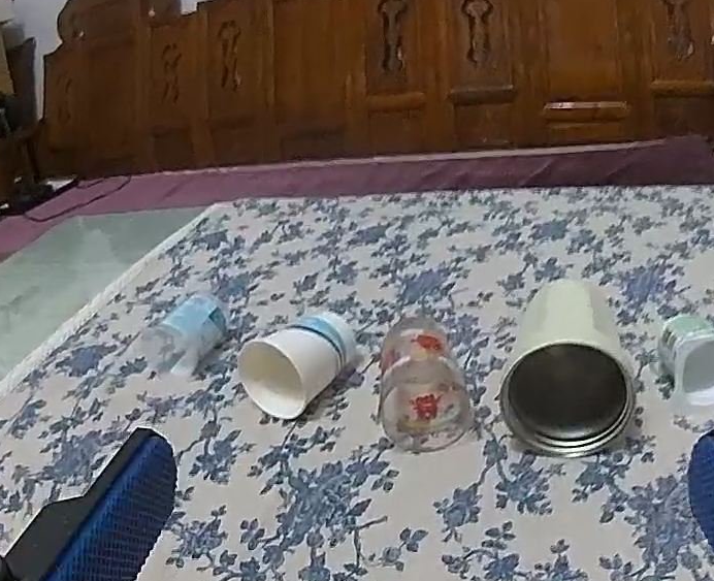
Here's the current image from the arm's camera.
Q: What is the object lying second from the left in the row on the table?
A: It is a white paper cup with a blue band, lying on its side.
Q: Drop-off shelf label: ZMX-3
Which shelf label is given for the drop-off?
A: ZMX-3
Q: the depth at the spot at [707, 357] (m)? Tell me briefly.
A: Looks like 0.403 meters.
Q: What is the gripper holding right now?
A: Nothing
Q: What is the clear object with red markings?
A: It is a transparent cup or glass lying on its side.
